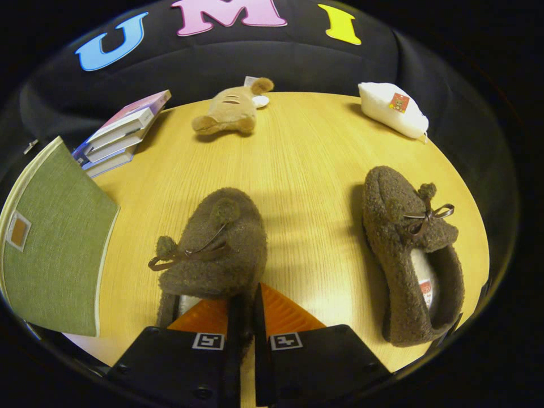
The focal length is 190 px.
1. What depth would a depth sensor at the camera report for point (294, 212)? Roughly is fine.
22 centimeters
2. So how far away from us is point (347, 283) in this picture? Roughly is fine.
16 centimeters
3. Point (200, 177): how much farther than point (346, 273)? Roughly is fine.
10 centimeters
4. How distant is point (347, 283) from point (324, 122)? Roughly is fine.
36 centimeters
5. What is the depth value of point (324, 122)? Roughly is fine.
36 centimeters
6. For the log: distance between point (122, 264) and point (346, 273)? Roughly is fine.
28 centimeters
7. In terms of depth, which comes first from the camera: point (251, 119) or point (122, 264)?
Point (122, 264)
